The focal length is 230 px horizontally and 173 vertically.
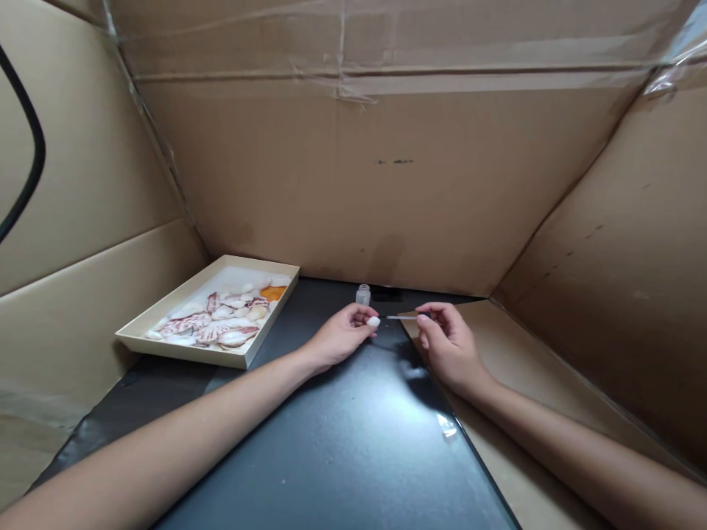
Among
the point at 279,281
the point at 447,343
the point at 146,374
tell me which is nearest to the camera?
the point at 447,343

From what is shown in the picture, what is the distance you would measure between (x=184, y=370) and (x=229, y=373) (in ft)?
0.205

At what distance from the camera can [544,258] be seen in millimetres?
343

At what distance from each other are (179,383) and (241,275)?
0.821ft

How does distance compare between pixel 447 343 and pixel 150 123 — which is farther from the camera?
pixel 150 123

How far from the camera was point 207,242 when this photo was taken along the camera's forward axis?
1.474 feet

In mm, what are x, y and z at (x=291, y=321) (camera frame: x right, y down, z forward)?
(-110, 134, 408)

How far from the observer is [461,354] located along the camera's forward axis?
25.4 centimetres

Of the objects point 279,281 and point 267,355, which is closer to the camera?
point 267,355

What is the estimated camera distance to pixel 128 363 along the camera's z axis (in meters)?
0.292

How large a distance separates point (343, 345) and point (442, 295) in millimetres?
294

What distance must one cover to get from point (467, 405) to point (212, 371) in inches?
12.07

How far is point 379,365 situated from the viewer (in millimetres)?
319

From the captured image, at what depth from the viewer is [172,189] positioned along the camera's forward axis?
1.150 ft

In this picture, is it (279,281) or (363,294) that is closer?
(363,294)

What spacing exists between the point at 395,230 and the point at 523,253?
0.661 feet

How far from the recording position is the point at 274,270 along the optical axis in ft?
1.623

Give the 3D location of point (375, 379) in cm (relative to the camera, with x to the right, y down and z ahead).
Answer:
(2.7, 19.3, 30.0)

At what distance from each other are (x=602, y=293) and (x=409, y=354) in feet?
0.821

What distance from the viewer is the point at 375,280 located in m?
0.453

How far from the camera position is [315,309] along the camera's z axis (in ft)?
1.451

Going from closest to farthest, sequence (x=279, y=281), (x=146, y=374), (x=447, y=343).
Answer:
(x=447, y=343), (x=146, y=374), (x=279, y=281)

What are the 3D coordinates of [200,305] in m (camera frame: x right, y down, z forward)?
(-0.258, 0.089, 0.377)
